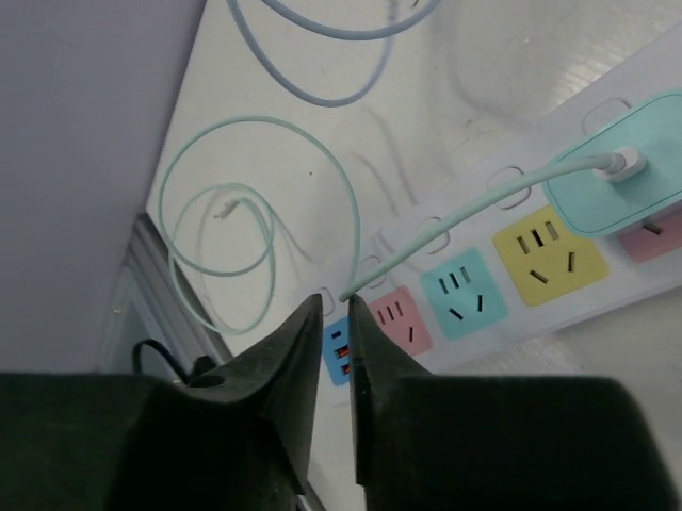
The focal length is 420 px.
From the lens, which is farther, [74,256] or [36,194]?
[74,256]

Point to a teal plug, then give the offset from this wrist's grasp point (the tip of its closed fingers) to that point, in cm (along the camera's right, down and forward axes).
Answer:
[623,192], offset (8.0, -3.5, -3.7)

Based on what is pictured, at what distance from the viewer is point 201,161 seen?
0.40 m

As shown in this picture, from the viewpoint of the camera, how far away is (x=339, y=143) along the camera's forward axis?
10.93 inches

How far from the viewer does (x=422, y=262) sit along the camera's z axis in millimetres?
203

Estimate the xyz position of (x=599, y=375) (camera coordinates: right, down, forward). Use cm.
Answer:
(11.0, 5.4, 18.2)

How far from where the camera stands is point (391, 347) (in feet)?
0.32

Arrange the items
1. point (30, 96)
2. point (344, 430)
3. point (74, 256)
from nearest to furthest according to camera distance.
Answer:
point (344, 430)
point (30, 96)
point (74, 256)

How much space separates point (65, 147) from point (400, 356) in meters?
0.43

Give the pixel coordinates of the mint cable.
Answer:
[259,199]

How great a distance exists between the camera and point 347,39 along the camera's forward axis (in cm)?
26.6

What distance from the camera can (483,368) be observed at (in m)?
0.22

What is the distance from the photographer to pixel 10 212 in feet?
1.31

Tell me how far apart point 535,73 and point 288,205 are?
187 millimetres

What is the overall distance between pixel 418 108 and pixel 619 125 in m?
0.14

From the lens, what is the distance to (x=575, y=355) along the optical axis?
0.616 feet

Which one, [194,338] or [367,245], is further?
[194,338]

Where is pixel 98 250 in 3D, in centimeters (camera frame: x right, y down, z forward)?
(-29.4, -0.3, 48.6)

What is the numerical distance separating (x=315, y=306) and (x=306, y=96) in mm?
206

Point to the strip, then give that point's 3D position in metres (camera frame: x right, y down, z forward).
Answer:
(597,309), at (0.093, 0.021, 0.155)
